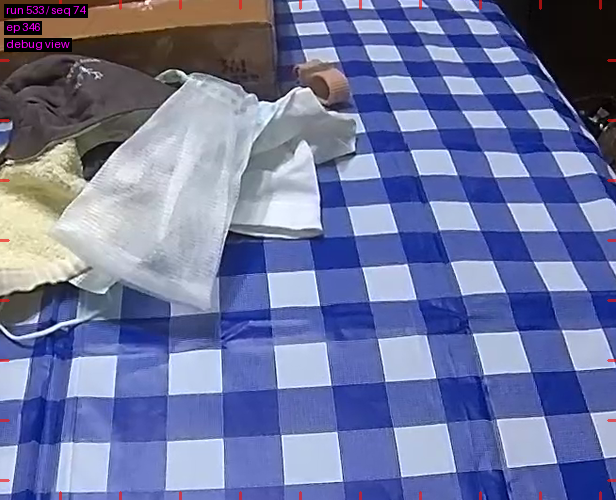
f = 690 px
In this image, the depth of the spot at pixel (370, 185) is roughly 47.0 cm.
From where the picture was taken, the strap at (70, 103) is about 44.8 cm away.
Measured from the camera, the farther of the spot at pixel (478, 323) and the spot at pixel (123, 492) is the spot at pixel (478, 323).
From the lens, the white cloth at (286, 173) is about 45.0 cm away.
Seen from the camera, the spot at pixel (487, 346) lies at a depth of 37.6 cm.
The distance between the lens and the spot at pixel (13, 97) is 46.3 cm.
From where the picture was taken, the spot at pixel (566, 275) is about 41.8 cm away.
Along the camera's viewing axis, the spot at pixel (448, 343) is 37.7 cm out.
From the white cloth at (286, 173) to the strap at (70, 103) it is 15.1 cm.
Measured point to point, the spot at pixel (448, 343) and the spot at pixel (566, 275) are 10.1 cm apart.
